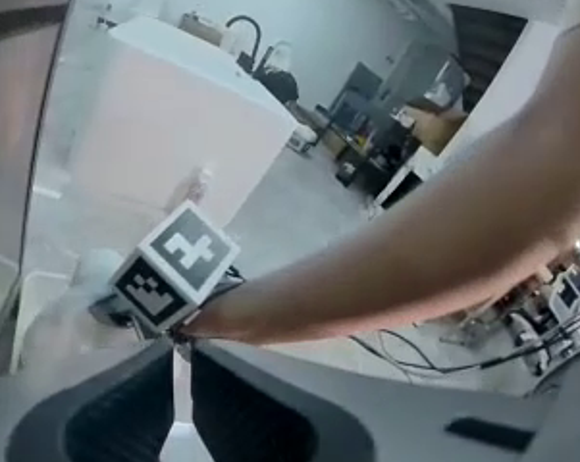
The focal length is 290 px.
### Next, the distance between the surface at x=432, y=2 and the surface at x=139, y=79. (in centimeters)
About 603 cm.

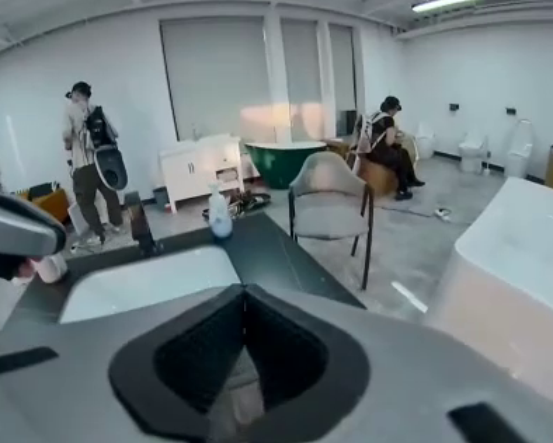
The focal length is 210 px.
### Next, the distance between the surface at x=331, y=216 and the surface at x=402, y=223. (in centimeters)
About 149 cm.

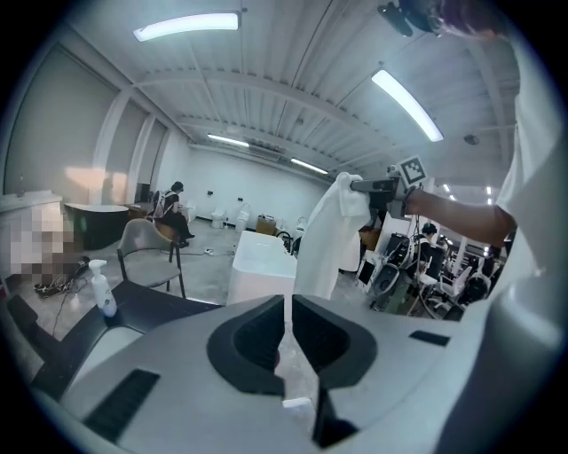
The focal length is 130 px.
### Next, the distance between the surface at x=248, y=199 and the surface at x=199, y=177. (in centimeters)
About 230 cm.

